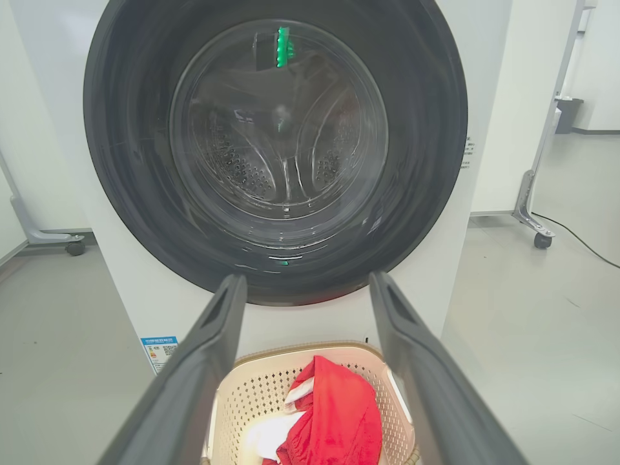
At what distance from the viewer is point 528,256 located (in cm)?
104.2

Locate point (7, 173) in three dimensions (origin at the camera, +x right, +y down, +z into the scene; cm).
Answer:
(-93.2, -18.4, 93.5)

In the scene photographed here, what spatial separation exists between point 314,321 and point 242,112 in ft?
1.19

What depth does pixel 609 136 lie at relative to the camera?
2.58 meters

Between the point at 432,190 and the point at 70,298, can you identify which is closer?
the point at 432,190

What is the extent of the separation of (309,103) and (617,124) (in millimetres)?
3317

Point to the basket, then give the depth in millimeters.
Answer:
[251, 387], 503 millimeters

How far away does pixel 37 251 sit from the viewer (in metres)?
1.03

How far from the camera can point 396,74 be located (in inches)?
15.72

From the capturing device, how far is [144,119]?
401 mm

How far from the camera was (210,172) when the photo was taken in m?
0.47

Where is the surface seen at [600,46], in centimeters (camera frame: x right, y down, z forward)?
(211.9, -136.0, 231.0)

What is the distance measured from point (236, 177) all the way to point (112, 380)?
493 millimetres

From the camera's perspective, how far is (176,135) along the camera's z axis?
0.44m

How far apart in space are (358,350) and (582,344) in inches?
22.92

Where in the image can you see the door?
(115,162)

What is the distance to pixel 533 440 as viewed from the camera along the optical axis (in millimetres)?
532

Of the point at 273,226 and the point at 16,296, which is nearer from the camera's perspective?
the point at 273,226
